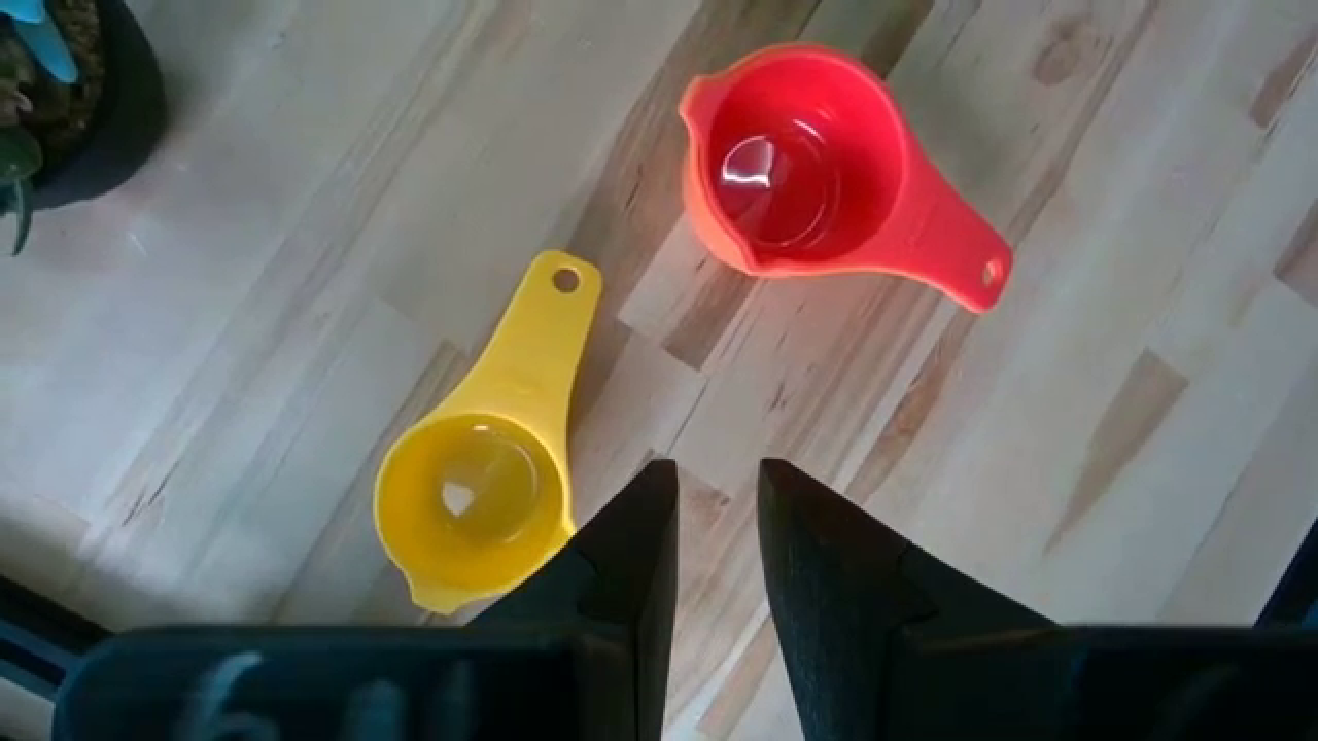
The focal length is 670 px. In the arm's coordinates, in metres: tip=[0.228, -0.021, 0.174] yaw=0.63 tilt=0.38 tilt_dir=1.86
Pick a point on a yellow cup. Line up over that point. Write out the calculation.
Yellow cup: pixel (474, 484)
Spot straight below the gripper: (631, 424)
Error right in the image ≈ -0.067 m
Error up in the image ≈ -0.024 m
Image right, in the arm's axes = (cos(yaw), sin(yaw)) = (cos(0.63), sin(0.63)) = (0.808, 0.589)
Image up, in the arm's axes = (-sin(yaw), cos(yaw)) = (-0.589, 0.808)
Move = error right · image right + error up · image up = -0.067 · (0.808, 0.589) + (-0.024) · (-0.589, 0.808) = (-0.040, -0.059) m
Goal = tip + move = (0.228, -0.021) + (-0.040, -0.059) = (0.188, -0.080) m
Length of the move = √((-0.040)² + (-0.059)²) = 0.071 m
Lined up to begin with (within 0.02 m)? 0.071 ≥ 0.02, so no
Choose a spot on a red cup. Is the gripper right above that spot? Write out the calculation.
Red cup: pixel (793, 175)
Spot straight below the gripper: (631, 424)
Error right in the image ≈ 0.066 m
Error up in the image ≈ 0.106 m
Image right, in the arm's axes = (cos(yaw), sin(yaw)) = (cos(0.63), sin(0.63)) = (0.808, 0.589)
Image up, in the arm's axes = (-sin(yaw), cos(yaw)) = (-0.589, 0.808)
Move = error right · image right + error up · image up = 0.066 · (0.808, 0.589) + 0.106 · (-0.589, 0.808) = (-0.009, 0.125) m
Goal = tip + move = (0.228, -0.021) + (-0.009, 0.125) = (0.219, 0.104) m
Length of the move = √((-0.009)² + 0.125²) = 0.125 m
Lined up (within 0.02 m)? 0.125 ≥ 0.02, so no
